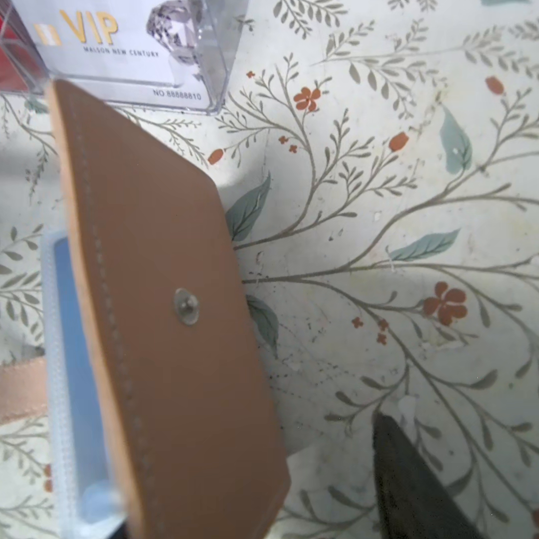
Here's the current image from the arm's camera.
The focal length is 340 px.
Would the horizontal pixel coordinate of the centre be smaller than that of the floral table cover at (497, 155)?
yes

With the gripper at the image centre, which of its sides is more likely to bump the floral table cover at (497, 155), right or left?
right

